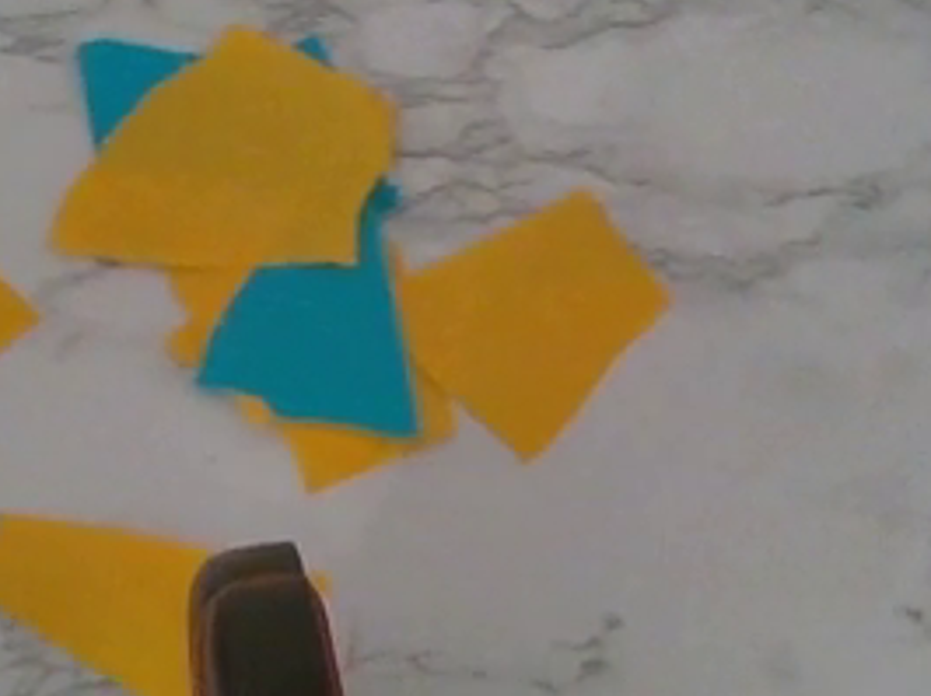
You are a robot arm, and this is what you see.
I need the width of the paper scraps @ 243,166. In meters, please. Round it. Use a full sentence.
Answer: The real width of the paper scraps @ 243,166 is roughly 0.07 m.
